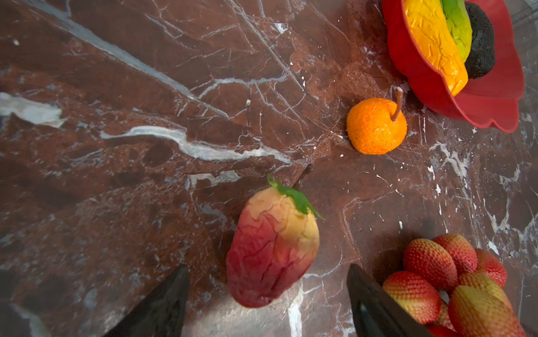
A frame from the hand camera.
Query: A box must be placed so both the red-yellow apple near (272, 247) and the orange tangerine near (375, 127) are to its left in the image. Which one should it sit just beside, the red-yellow apple near (272, 247) or the orange tangerine near (375, 127)?
Result: the orange tangerine
Query: If a banner gradually covered the image from the bottom up, which of the red-yellow apple near (272, 247) or the orange tangerine near (375, 127) would be hidden first?
Result: the red-yellow apple
Query: From the camera's view, is it untrue that the red-yellow apple near (272, 247) is not to the right of the orange tangerine near (375, 127)?
Result: no
Query: Does reaching the orange tangerine near (375, 127) with the camera take a longer move than reaching the red-yellow apple near (272, 247)?
Result: yes
